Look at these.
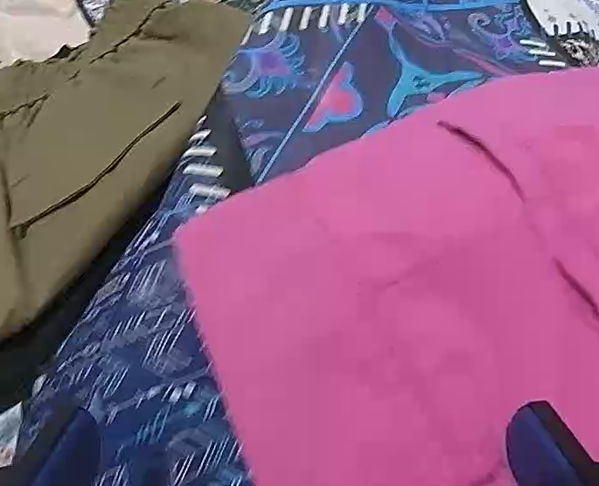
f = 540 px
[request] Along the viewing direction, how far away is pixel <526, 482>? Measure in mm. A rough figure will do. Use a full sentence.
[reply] The depth of pixel <526, 482> is 93 mm.
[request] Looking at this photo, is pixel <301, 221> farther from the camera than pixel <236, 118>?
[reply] Nope
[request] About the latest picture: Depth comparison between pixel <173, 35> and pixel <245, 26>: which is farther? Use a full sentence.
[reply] Comparing how far pixel <173, 35> and pixel <245, 26> are from the camera, the farther is pixel <173, 35>.
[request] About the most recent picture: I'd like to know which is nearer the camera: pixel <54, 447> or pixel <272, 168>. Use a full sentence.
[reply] Out of pixel <54, 447> and pixel <272, 168>, closest to the camera is pixel <54, 447>.
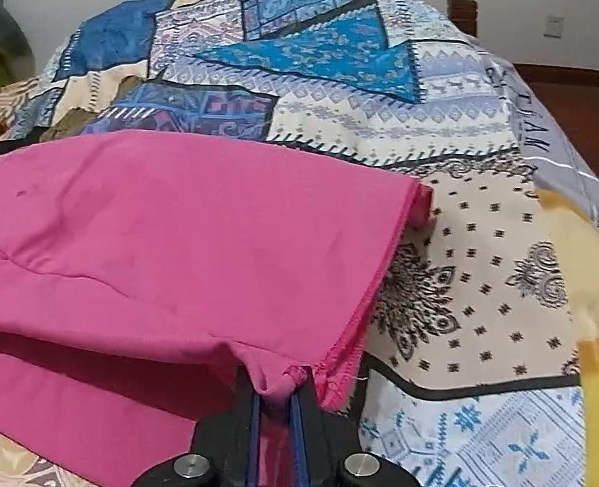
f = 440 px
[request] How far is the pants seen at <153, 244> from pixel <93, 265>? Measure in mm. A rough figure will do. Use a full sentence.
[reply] The distance separating the pants seen at <153, 244> and pixel <93, 265> is roughly 32 mm.
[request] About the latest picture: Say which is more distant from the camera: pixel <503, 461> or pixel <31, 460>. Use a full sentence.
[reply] Checking pixel <503, 461> against pixel <31, 460>, the farther from the camera turns out to be pixel <503, 461>.
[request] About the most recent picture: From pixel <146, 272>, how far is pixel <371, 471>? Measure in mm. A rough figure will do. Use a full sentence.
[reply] The 3D distance between pixel <146, 272> and pixel <371, 471> comes to 144 mm.
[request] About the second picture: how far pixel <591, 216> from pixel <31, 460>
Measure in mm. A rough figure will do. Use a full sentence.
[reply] The distance from pixel <591, 216> to pixel <31, 460> is 421 mm.
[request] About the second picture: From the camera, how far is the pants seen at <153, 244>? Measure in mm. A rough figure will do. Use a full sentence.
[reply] The scene depth at the pants seen at <153, 244> is 205 mm.
